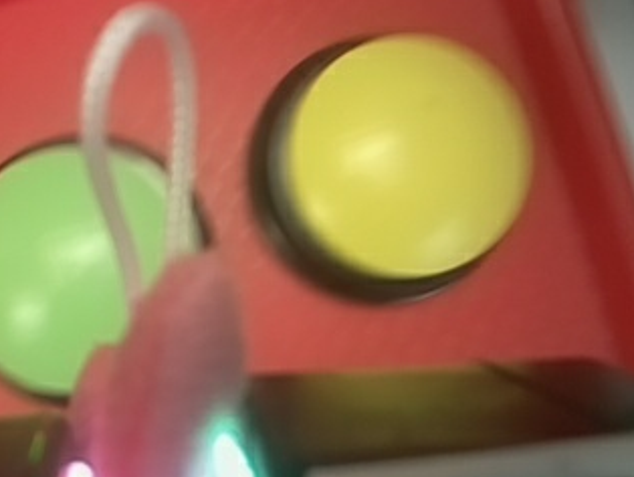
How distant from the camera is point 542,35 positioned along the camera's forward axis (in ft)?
0.81

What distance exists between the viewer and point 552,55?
0.803 feet

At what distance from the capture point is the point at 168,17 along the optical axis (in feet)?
0.74

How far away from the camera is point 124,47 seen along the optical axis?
22.2cm

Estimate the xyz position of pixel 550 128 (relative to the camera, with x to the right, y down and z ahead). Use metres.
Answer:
(0.081, -0.038, 0.252)

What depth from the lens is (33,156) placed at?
183mm

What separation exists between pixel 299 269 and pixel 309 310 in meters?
0.01

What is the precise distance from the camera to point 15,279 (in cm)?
17.8

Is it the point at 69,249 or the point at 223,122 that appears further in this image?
the point at 223,122

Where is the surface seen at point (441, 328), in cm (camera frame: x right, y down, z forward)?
(4.2, 3.1, 24.1)

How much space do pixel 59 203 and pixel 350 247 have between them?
0.276ft

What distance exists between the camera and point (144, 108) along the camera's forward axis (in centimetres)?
22.3

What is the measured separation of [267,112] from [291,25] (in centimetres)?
4.4

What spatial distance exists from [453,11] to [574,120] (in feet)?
0.18

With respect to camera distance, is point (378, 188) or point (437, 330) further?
point (437, 330)

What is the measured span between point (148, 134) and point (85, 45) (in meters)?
0.04

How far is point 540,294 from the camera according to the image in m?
0.25

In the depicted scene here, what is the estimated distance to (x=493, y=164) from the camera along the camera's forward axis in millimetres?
204

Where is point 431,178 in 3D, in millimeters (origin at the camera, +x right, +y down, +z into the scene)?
(32, -17, 197)

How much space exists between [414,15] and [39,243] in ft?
0.51
